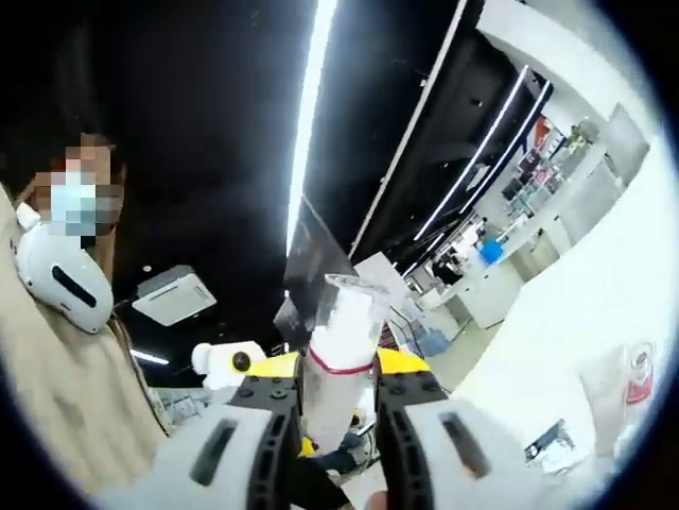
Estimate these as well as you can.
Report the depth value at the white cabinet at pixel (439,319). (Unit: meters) 3.332
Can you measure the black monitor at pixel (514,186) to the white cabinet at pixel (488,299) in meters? 3.098
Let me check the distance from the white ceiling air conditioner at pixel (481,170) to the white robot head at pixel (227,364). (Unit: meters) 5.992
